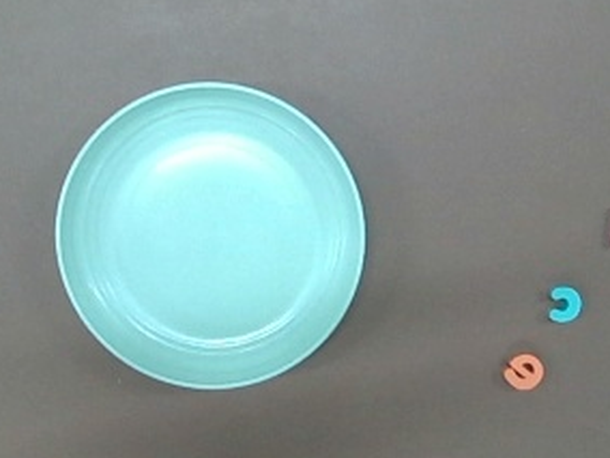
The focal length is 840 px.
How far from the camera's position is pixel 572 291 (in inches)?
22.37

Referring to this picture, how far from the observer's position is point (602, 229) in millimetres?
569

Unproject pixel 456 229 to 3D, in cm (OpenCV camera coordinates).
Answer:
(10.2, 0.0, 56.5)

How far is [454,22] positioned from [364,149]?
0.331 feet

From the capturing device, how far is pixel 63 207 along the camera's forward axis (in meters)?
0.526

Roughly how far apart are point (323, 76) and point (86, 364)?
0.821 feet

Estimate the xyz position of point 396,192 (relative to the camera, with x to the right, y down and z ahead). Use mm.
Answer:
(61, -24, 560)

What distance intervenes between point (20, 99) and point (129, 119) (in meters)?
0.077

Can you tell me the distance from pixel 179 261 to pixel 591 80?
299 millimetres

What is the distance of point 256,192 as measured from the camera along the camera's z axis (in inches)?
21.59

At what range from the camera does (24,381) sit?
22.12 inches

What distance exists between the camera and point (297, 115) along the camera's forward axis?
20.63 inches

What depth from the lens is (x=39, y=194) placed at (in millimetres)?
549

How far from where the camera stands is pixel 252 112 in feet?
1.753

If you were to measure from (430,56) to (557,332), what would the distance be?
0.208 meters

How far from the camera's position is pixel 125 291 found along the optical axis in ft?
1.803

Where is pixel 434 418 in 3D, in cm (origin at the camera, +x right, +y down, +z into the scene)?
(9.1, 13.2, 57.8)

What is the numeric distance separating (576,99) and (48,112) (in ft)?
1.145
